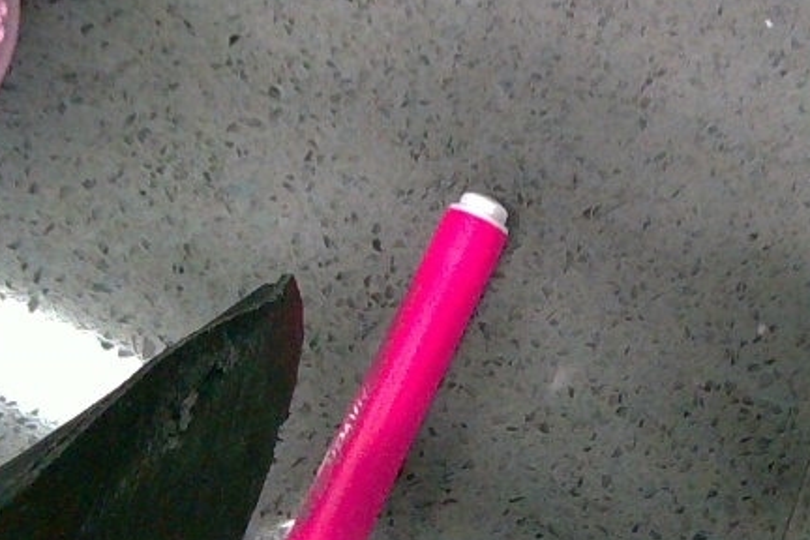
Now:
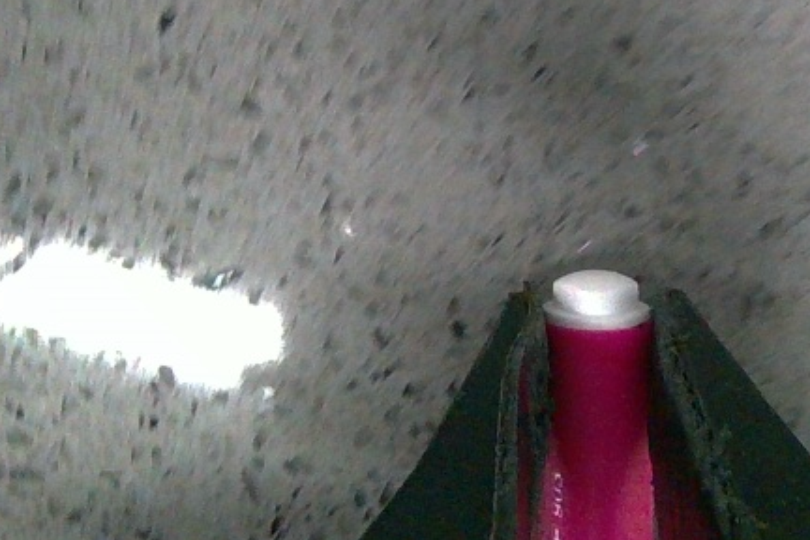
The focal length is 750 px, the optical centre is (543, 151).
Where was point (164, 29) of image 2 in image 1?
[232, 40]
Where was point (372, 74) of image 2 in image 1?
[347, 79]
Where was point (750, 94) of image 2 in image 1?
[586, 119]
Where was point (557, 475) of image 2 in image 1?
moved
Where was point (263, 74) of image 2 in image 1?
[284, 71]
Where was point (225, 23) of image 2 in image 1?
[267, 41]
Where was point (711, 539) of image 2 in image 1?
on the gripper
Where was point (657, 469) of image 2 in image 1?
on the gripper
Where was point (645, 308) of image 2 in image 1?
on the gripper
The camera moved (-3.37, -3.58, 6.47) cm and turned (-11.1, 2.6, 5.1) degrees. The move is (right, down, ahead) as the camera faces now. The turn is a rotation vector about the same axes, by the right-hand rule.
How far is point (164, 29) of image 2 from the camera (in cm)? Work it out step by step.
Same point in image 1: (232, 40)
Lens distortion: small
Without the rotation = (232, 40) rotated by (11.1, -2.6, -5.1) degrees = (160, -86)
Disparity in y = -86 - 29 = -115 px
Pixels from centre = -86 - 151 = -237 px
Depth = (focal length × move down - pixels from centre × move ahead) / disparity = (750 × (-3.58) - (-237) × 6.47) / (-115) = (-2685 - (-1533.39)) / (-115) = -1151.61 / (-115) = 10.0 cm
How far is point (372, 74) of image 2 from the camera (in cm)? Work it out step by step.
Same point in image 1: (347, 79)
Lens distortion: small
Without the rotation = (347, 79) rotated by (11.1, -2.6, -5.1) degrees = (290, -54)
Disparity in y = -54 - 74 = -128 px
Pixels from centre = -54 - 151 = -205 px
Depth = (focal length × move down - pixels from centre × move ahead) / disparity = (750 × (-3.58) - (-205) × 6.47) / (-128) = (-2685 - (-1326.35)) / (-128) = -1358.65 / (-128) = 10.6 cm
